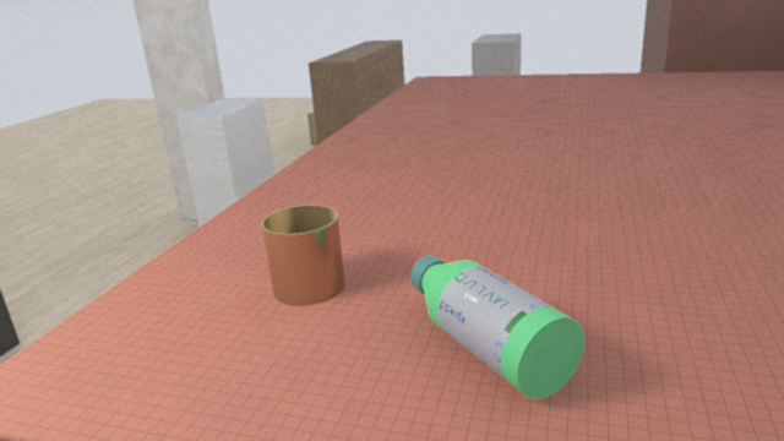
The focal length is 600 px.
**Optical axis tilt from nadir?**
67 degrees.

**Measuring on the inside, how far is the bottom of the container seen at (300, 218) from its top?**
2 inches.

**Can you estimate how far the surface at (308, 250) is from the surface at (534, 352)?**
8 inches.

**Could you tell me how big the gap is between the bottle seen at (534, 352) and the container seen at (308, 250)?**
3 inches.

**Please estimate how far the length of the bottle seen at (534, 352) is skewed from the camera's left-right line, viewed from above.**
60 degrees.

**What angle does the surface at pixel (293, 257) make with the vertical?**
0 degrees.

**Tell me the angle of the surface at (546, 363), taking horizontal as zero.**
90 degrees.

